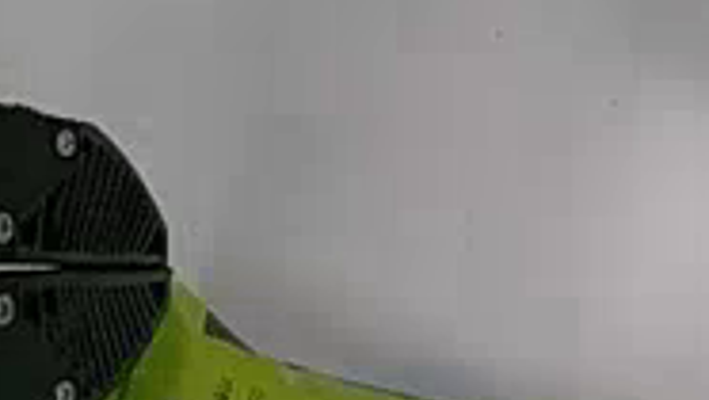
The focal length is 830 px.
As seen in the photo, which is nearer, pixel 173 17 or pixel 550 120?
pixel 173 17

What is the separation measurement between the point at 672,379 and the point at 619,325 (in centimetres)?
3.4

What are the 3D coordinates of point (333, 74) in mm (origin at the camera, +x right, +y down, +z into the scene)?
(-7, -45, 309)

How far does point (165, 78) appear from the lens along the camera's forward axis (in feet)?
0.95

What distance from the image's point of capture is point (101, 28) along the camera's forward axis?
286mm

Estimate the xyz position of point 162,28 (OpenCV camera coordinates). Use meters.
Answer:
(-0.065, -0.058, 0.293)

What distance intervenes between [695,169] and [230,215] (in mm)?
203

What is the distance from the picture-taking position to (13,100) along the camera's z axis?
0.900ft

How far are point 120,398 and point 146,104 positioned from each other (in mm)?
102

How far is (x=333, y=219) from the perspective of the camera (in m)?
0.30

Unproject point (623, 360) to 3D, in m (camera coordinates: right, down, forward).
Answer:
(0.110, 0.065, 0.326)

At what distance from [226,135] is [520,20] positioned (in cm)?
13.0

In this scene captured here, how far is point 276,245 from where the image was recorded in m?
0.29

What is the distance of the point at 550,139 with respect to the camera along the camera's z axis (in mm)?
333

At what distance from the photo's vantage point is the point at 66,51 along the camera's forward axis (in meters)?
0.28

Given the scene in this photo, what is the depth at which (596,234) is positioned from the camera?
33.2cm

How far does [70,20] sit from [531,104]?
17.2 cm

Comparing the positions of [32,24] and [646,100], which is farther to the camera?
[646,100]

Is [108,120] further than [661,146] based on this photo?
No

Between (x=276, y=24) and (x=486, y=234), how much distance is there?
0.11 m

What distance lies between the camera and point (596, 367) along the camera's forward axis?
32.2cm
